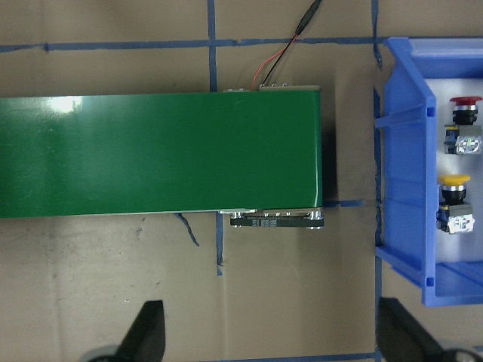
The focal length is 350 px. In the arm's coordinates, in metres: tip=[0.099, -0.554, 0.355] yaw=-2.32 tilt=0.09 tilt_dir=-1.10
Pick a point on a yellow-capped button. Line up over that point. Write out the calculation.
Yellow-capped button: at (450, 180)
Spot straight below the gripper: (245, 218)
Error right in the image ≈ 0.270 m
Error up in the image ≈ 0.046 m
Image right, in the arm's axes = (cos(yaw), sin(yaw)) = (cos(-2.32), sin(-2.32)) = (-0.681, -0.732)
Image up, in the arm's axes = (-sin(yaw), cos(yaw)) = (0.732, -0.681)
Move = error right × image right + error up × image up = 0.270 × (-0.681, -0.732) + 0.046 × (0.732, -0.681) = (-0.150, -0.229) m
New position = tip + move = (0.099, -0.554) + (-0.150, -0.229) = (-0.051, -0.783) m
Length of the move = √((-0.150)² + (-0.229)²) = 0.274 m
Lined up to begin with (within 0.02 m)? 0.274 ≥ 0.02, so no
